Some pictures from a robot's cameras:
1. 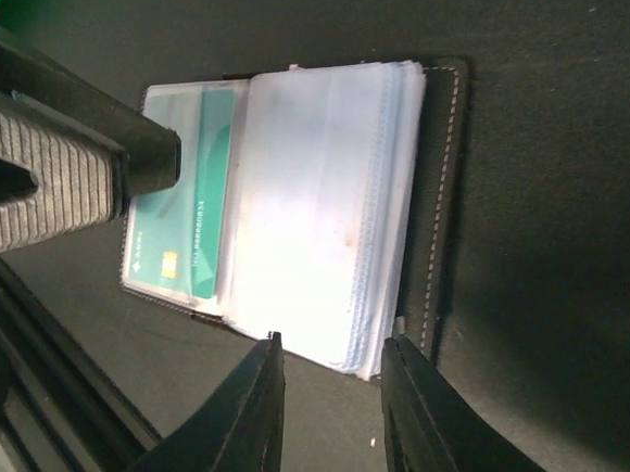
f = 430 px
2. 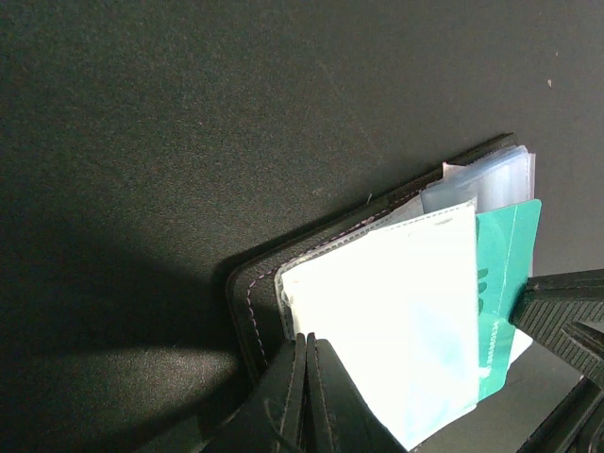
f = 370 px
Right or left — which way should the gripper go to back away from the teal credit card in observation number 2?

left

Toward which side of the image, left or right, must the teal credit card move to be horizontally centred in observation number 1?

right

